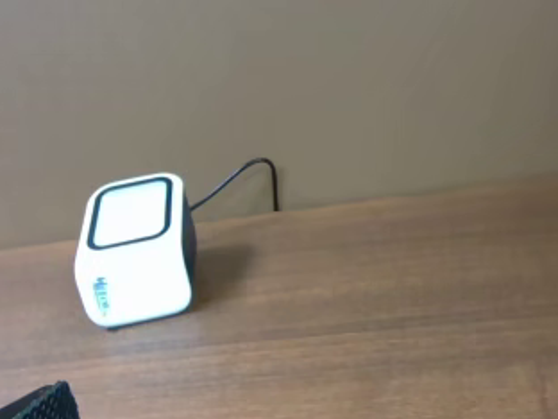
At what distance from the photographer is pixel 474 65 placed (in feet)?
1.828

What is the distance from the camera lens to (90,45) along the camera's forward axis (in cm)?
61.3

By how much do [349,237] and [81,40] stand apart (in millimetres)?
335

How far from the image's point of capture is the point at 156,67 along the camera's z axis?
612mm

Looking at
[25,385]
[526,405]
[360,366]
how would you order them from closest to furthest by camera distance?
[526,405] < [360,366] < [25,385]

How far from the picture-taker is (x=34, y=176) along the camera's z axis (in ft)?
2.277

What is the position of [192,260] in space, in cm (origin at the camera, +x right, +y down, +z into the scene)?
(-7.5, 4.5, 53.0)

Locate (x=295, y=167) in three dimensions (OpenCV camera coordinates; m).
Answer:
(0.021, -0.046, 0.638)

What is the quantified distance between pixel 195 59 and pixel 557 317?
419mm

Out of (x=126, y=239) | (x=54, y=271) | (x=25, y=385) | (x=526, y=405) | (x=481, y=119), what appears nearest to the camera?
(x=526, y=405)

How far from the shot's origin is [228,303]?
1.663 feet

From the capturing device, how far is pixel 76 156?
2.211ft

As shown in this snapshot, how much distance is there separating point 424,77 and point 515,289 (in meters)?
0.244

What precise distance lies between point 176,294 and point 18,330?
15.5cm

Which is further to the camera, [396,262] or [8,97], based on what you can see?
[8,97]

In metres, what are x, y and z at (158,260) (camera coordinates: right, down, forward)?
(-0.096, 0.041, 0.489)

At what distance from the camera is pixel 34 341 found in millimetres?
523

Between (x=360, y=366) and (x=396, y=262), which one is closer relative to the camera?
(x=360, y=366)

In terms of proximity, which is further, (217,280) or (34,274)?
(34,274)

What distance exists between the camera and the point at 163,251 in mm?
491

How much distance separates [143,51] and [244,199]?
0.615 ft

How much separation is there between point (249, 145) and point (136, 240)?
183mm

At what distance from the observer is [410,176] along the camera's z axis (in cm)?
62.2
